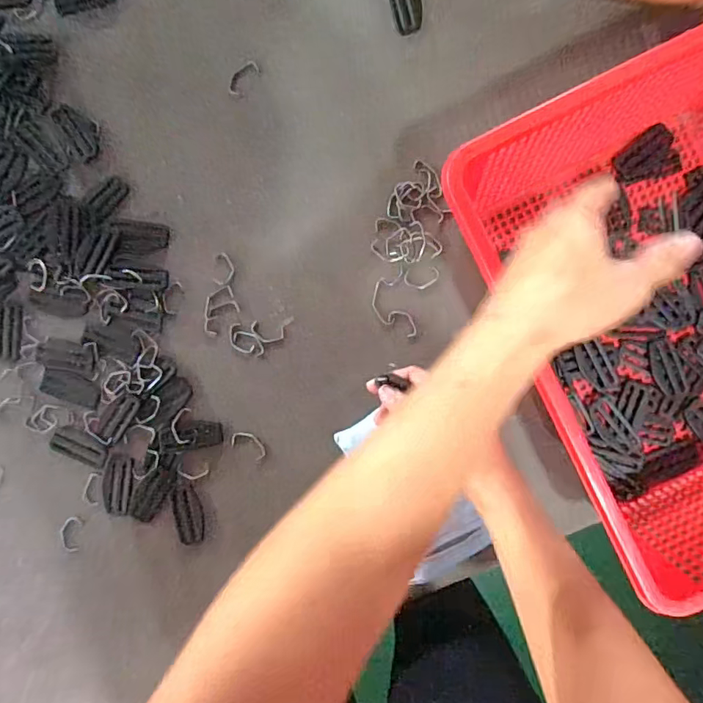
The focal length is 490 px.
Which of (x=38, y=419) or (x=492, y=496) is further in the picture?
(x=38, y=419)

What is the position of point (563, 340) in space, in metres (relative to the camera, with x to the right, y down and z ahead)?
(0.096, -0.005, 0.221)

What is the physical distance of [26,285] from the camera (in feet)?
1.590

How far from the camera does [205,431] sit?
0.485m

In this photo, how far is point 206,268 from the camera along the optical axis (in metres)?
0.483

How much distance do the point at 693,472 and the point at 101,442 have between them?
1.898 ft

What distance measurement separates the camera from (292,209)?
48.4 cm

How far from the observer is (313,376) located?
485 mm

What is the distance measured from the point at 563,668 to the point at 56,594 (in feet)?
1.538

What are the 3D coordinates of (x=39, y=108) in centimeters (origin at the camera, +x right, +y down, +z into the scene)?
(-31.1, -24.2, 49.1)

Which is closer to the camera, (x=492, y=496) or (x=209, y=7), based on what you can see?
(x=492, y=496)

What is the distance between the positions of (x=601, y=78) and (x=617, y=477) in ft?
1.128

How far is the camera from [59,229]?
0.479 meters

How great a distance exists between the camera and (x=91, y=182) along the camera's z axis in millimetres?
485

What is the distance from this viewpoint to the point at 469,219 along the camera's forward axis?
357 millimetres

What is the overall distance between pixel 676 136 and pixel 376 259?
31.3cm

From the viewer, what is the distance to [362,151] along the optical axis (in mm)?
481

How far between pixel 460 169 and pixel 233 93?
0.265 m

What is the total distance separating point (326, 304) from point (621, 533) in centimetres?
31.2

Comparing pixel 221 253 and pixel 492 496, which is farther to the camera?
pixel 221 253

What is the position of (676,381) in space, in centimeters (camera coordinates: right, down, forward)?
(31.3, 2.9, 47.2)
